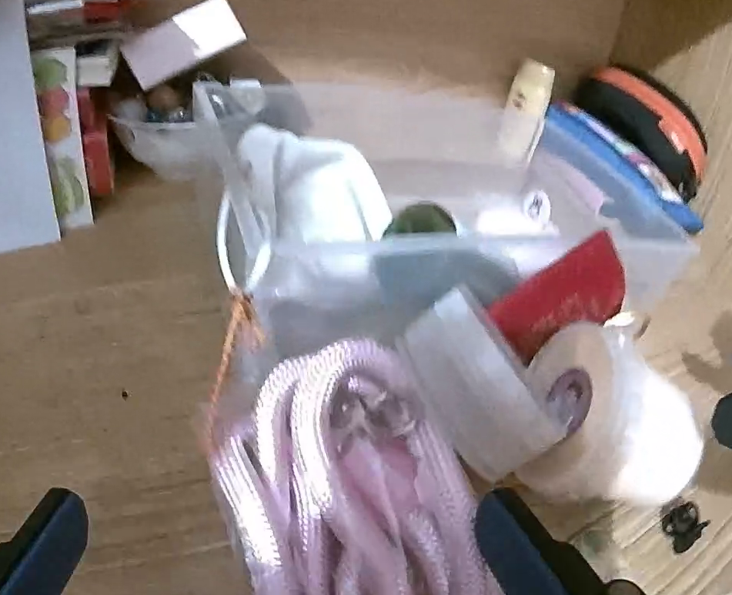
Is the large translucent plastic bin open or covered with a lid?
The bin is open, with its contents visible from above.
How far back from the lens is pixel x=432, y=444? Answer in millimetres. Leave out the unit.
136
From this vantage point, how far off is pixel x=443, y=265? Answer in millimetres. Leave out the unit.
159
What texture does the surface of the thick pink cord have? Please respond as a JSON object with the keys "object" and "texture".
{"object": "thick pink cord", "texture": "shiny and braided"}
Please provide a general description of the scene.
A translucent plastic bin holding assorted items stands on a wood-toned surface, with further items around it, including a small bowl and a black and orange case. In front of it are a bundle of shiny pink cord, rolls that resemble tape, and a red item. Dark gripper fingers are visible at the lower edge of the photo.
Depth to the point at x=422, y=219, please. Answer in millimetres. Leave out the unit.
194
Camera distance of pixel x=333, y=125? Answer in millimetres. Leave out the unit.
275
